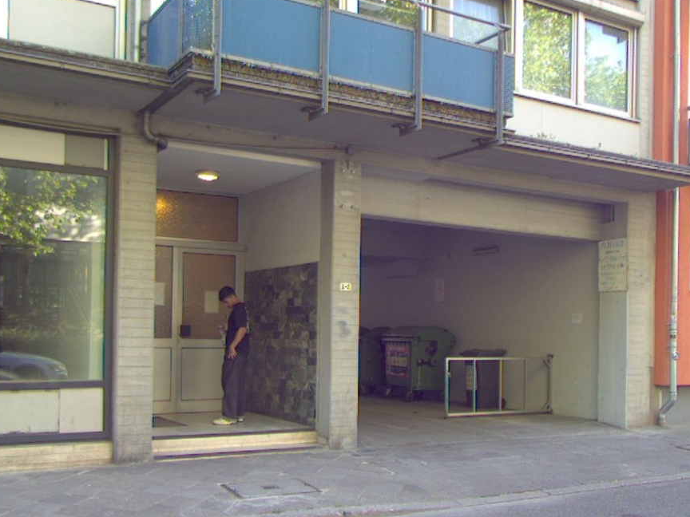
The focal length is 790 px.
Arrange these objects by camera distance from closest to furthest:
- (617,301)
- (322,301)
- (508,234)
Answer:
(322,301) < (617,301) < (508,234)

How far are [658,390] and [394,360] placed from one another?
198 inches

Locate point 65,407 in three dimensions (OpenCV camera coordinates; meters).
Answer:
(-2.85, 1.46, 7.85)

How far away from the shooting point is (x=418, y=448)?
925cm

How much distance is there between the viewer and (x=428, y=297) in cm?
1656

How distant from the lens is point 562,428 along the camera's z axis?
11.1 meters

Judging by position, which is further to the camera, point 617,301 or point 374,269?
point 374,269

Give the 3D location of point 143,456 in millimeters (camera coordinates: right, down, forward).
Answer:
(-2118, 2000, 8086)

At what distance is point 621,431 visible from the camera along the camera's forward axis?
36.7ft

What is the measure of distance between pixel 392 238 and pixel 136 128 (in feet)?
28.3

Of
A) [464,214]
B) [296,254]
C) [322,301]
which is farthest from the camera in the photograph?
[464,214]

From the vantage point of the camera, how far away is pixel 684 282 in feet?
41.6

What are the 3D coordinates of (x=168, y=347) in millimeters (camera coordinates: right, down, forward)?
(-2485, 1206, 10920)

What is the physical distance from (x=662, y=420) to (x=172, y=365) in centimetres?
761

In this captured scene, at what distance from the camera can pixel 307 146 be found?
30.8 feet

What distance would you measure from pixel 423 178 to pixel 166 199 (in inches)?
141

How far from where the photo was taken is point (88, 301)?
8605 mm

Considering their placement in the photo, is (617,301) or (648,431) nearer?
(648,431)

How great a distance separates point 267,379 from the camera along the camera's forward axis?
10.6 m

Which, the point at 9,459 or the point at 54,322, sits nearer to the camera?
the point at 9,459

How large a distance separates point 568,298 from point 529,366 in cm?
144

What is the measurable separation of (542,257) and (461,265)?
215cm

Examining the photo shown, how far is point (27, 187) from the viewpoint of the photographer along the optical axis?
30.7 feet
